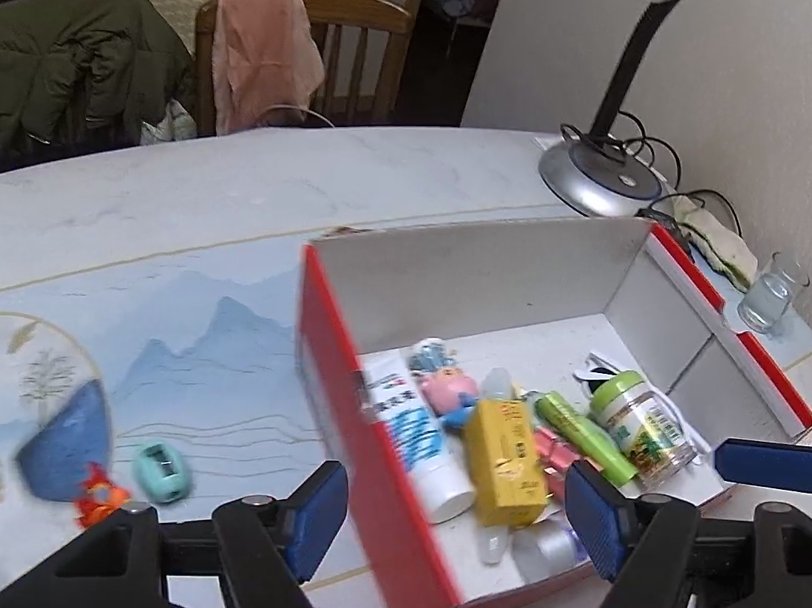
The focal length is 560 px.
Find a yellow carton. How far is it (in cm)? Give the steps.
Pixel: (498, 433)
Opposite edges: (493, 401), (515, 526)
Size in pixels = sqrt((515 - 493)^2 + (526 - 401)^2) = 127 px
Real size ≈ 7.6 cm
Depth = focal length * real size / size in pixels = 560 * 7.6 / 127 = 33.5 cm
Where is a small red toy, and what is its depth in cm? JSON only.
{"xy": [103, 496], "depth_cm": 26.2}
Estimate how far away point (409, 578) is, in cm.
23.5
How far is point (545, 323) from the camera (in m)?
0.474
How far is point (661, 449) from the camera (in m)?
0.358
